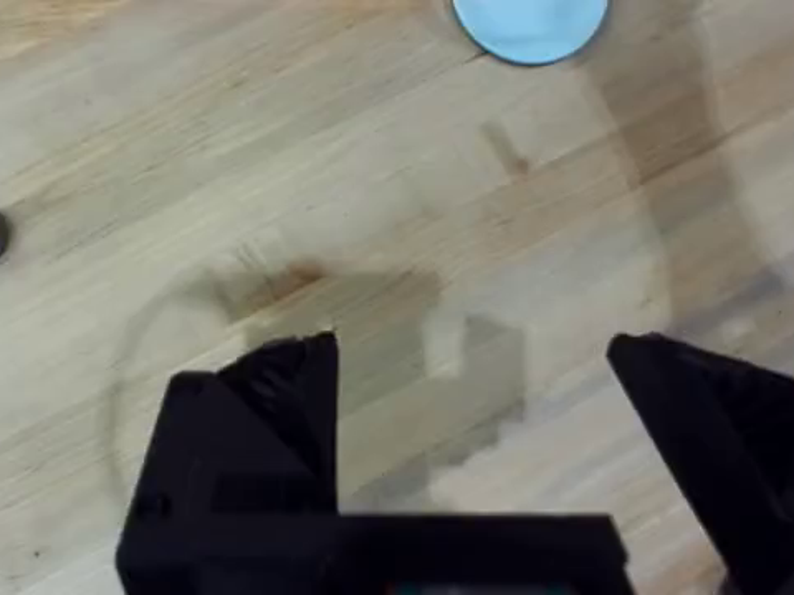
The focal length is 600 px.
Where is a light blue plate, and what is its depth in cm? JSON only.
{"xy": [531, 32], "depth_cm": 42.9}
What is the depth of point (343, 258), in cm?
41.7
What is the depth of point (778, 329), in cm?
43.5
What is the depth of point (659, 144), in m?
0.44
